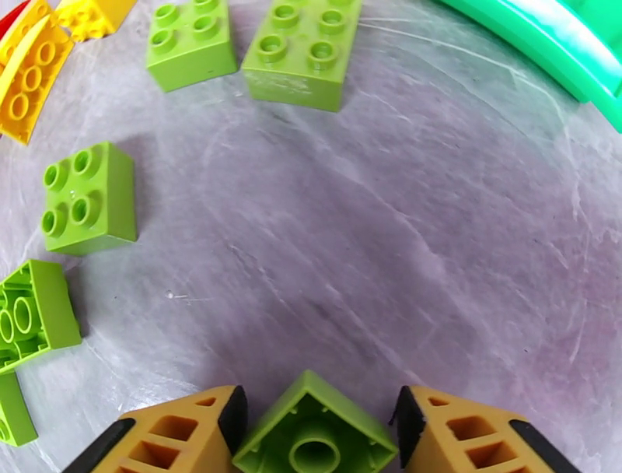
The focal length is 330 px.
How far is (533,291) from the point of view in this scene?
0.099 meters

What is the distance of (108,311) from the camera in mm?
96

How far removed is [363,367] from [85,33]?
19.9 cm

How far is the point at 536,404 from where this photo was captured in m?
0.093

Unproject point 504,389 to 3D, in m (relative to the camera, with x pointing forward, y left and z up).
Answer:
(0.094, -0.067, -0.054)

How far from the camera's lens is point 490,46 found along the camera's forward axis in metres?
0.114

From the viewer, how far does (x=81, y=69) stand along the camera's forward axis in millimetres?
111

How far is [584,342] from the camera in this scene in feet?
0.315

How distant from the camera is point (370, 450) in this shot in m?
0.079

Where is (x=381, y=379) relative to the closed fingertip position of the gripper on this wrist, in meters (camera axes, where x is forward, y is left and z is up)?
(0.005, -0.017, 0.005)

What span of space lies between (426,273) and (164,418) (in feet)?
0.285

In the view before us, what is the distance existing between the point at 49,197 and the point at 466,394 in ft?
0.526

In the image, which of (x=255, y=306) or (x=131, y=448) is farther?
(x=255, y=306)

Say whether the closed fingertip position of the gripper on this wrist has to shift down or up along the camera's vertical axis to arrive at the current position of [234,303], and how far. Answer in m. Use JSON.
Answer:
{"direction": "up", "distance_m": 0.029}

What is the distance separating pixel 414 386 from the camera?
0.090 m

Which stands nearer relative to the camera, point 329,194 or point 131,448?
point 131,448

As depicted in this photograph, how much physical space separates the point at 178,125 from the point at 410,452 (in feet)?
0.429

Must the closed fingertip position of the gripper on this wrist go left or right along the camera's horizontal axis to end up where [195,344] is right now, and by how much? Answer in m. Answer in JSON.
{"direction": "left", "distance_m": 0.042}

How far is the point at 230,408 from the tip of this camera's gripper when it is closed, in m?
0.030

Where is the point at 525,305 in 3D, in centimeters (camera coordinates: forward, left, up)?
(9.8, -7.4, -2.4)

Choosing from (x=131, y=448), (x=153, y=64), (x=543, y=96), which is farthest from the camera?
(x=543, y=96)

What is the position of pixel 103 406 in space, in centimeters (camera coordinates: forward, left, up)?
(9.1, 8.3, -6.5)

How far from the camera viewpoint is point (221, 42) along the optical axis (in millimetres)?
90

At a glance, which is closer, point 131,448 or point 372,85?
point 131,448

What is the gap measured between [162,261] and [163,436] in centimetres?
5.7

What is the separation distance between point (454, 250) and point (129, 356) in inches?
4.59

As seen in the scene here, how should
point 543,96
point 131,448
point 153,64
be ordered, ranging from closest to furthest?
point 131,448 < point 153,64 < point 543,96
